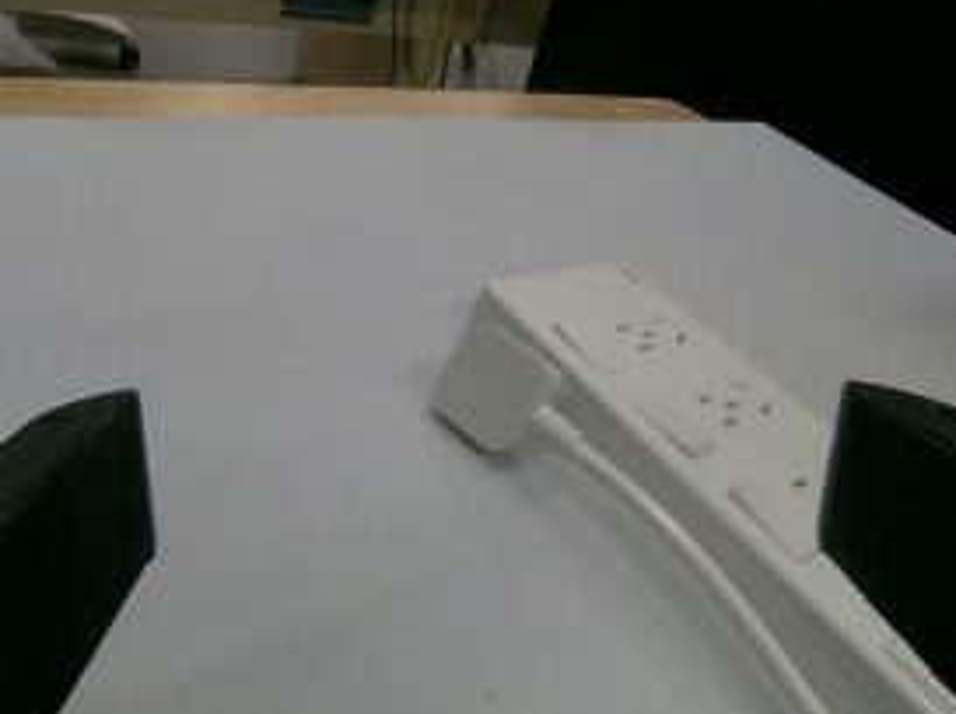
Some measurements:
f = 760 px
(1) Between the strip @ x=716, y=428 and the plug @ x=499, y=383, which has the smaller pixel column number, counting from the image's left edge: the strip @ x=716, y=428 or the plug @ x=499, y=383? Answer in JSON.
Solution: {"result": "the plug"}
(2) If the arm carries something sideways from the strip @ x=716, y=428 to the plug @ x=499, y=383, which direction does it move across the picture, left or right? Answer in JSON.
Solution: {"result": "left"}
